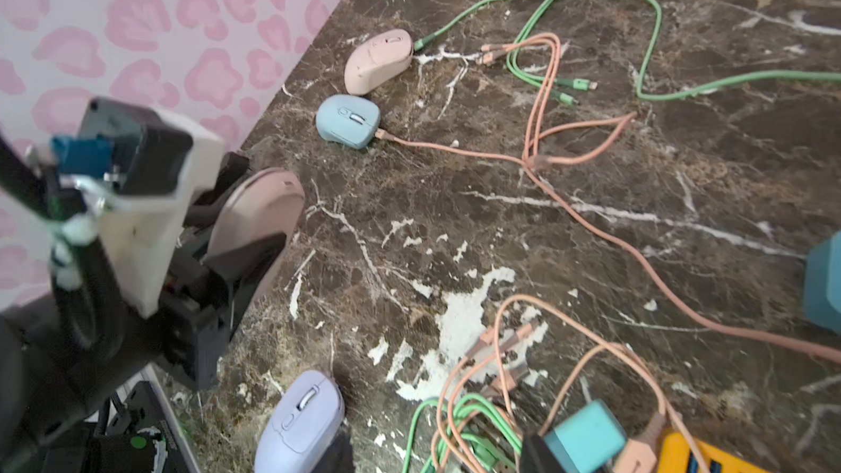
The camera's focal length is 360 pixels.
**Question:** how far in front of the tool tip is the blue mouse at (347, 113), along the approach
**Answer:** The blue mouse at (347, 113): 37.9 cm.

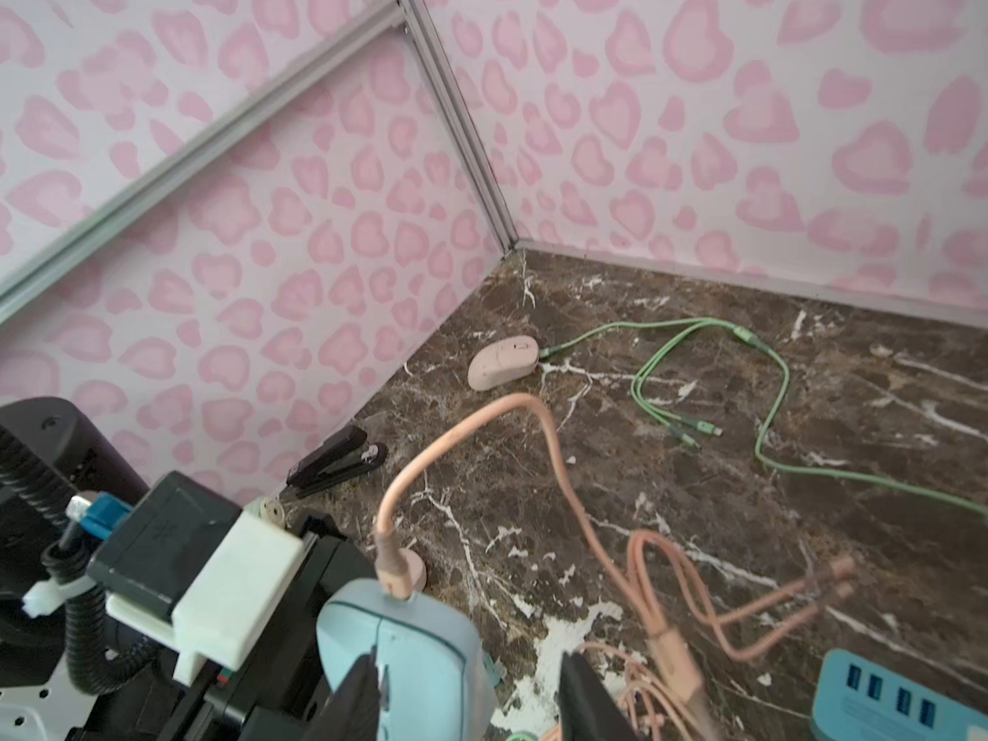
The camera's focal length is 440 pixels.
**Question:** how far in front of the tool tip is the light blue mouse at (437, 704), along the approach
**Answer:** The light blue mouse at (437, 704): 1.5 cm.

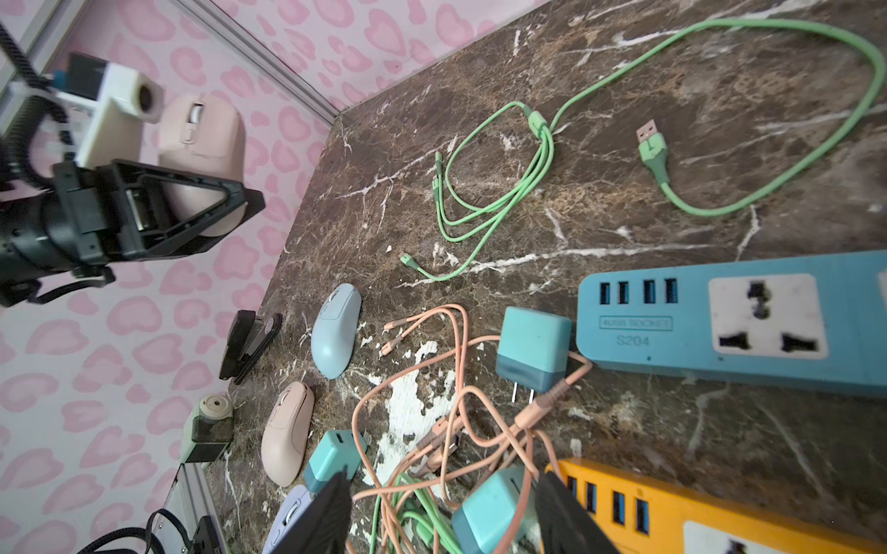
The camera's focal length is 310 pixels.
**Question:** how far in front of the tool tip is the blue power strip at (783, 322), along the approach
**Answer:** The blue power strip at (783, 322): 4.8 cm.

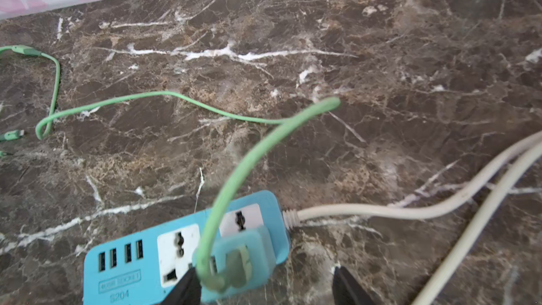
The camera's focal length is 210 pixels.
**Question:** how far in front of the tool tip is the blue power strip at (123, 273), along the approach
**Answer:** The blue power strip at (123, 273): 3.8 cm.

